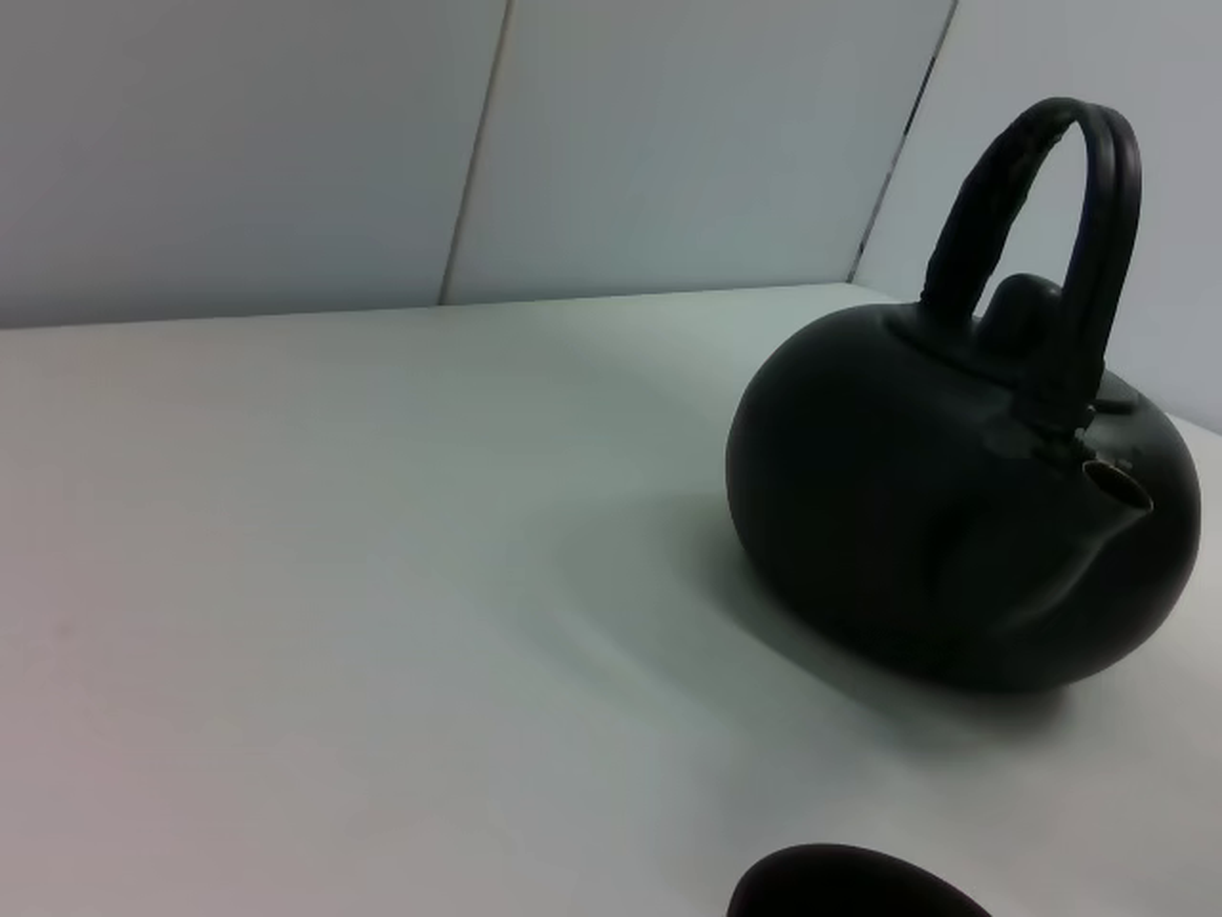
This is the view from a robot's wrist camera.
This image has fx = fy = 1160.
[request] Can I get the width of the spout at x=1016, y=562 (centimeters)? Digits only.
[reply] 2.3
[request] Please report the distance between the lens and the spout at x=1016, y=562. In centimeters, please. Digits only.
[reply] 26.9
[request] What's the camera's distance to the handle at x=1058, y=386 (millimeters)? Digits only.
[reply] 279
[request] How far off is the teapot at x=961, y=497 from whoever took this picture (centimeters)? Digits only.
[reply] 27.9
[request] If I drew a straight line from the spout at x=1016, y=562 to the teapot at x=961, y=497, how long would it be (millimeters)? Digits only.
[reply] 20
